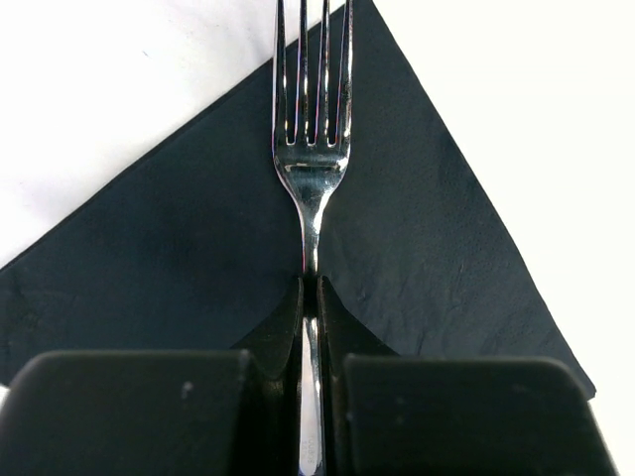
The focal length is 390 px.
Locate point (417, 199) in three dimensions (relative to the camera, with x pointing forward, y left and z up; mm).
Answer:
(151, -38, 16)

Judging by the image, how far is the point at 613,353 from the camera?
17.6 centimetres

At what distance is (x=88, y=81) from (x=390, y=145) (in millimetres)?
111

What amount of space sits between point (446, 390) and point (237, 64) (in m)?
0.134

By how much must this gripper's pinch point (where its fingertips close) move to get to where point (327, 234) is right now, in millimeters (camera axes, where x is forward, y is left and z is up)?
(4, -7, 20)

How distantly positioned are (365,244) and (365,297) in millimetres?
23

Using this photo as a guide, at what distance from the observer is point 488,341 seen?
170mm

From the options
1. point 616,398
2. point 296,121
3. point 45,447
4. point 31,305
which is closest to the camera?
point 45,447

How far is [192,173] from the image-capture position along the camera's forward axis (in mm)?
145

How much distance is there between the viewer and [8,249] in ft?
0.500

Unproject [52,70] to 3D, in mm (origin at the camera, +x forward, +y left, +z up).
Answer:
(136, 94, 60)

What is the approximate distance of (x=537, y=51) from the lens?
0.138m

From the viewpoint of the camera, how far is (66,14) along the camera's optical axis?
0.131 m

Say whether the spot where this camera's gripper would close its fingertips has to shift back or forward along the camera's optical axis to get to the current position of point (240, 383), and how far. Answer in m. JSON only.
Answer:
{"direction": "back", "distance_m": 0.114}

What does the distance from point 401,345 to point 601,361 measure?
9.5cm

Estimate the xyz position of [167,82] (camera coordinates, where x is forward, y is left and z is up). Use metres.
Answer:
(0.138, 0.054, 0.056)

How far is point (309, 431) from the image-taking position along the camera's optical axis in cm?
16.8

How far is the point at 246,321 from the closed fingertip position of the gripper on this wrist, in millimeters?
34

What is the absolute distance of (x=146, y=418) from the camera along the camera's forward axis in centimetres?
3.1

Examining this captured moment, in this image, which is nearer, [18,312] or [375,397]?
[375,397]

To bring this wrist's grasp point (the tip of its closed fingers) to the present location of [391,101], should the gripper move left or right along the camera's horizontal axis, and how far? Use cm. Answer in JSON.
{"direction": "right", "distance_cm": 3.0}

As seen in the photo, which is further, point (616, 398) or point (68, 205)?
point (616, 398)

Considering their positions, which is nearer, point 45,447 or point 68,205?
point 45,447

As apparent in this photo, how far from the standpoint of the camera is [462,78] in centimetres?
14.0

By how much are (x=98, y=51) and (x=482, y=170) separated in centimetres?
14.6

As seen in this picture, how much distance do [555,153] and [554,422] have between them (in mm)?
147

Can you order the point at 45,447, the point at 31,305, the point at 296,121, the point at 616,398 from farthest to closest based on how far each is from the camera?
the point at 616,398 > the point at 31,305 > the point at 296,121 > the point at 45,447
